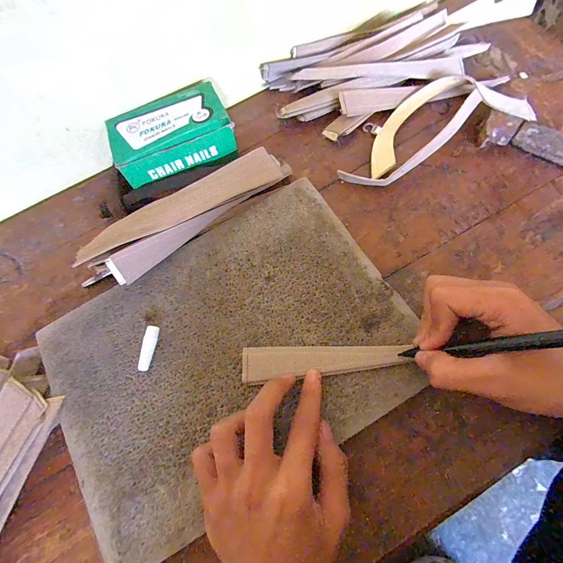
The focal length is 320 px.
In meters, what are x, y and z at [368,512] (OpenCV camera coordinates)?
(0.063, 0.167, 0.230)

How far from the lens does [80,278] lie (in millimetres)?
324

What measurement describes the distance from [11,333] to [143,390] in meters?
0.155

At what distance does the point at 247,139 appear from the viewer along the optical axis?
36.4 centimetres

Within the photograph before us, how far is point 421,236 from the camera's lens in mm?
310

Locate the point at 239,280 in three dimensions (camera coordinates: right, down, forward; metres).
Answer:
(-0.039, -0.001, 0.291)

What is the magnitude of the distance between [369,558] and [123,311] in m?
0.271

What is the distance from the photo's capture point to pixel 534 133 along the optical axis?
0.315 metres

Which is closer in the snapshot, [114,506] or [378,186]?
[114,506]

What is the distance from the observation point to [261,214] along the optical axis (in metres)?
0.312

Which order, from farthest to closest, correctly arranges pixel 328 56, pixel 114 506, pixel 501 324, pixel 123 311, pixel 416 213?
pixel 328 56 > pixel 416 213 > pixel 123 311 > pixel 114 506 > pixel 501 324

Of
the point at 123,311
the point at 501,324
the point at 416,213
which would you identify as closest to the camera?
the point at 501,324

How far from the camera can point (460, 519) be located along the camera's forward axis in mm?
549

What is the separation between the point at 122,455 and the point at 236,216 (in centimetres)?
22.3

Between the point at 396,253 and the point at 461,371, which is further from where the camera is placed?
the point at 396,253

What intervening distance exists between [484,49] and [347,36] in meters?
0.159

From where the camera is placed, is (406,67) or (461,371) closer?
(461,371)

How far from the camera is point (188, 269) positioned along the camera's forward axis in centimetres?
29.7

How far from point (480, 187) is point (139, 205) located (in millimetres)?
345

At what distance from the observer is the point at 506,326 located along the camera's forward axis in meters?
0.194

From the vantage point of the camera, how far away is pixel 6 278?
329 mm

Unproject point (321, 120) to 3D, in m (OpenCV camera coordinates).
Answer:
(0.045, -0.183, 0.361)

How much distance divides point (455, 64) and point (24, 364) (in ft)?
1.689
